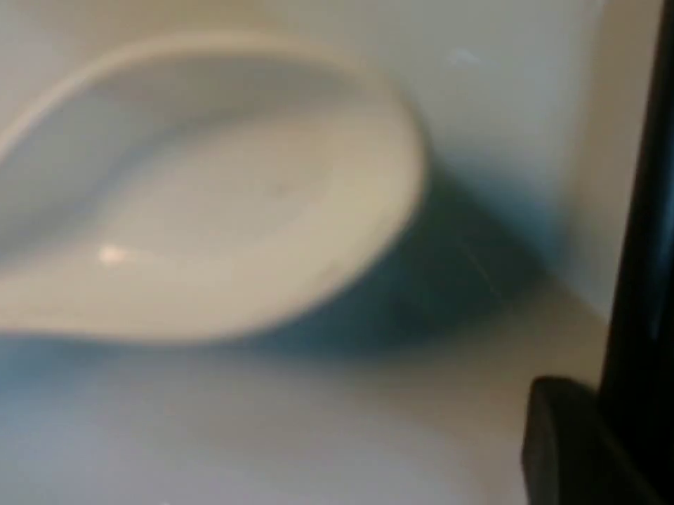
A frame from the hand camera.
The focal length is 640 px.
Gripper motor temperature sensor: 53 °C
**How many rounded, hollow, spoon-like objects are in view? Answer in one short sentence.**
There is one rounded, hollow, spoon-like object in view.

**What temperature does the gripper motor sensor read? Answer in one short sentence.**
The gripper motor sensor reads 53 °C.

**In terms of distance from the camera, does the spoon at (201,211) exceed the spot at (257,435)? Return a boolean.**
false

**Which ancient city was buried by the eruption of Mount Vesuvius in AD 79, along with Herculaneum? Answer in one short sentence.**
Pompeii was buried by the eruption along with Herculaneum.

**Distance, the spot at (257,435) to pixel (623,57)? A rough figure will do. Say it as you would aloud.**
ten centimetres

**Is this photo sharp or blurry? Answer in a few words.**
Blurry and out of focus.

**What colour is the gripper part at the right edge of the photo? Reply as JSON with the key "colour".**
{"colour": "black"}

